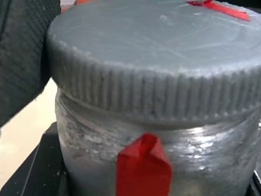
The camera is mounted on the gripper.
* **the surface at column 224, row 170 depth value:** 57 mm
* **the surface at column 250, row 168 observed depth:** 63 mm
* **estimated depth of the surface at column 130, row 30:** 61 mm
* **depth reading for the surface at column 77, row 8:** 73 mm
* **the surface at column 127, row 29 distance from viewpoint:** 62 mm
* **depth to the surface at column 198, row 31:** 62 mm
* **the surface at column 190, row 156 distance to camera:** 55 mm
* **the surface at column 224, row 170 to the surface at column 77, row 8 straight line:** 50 mm
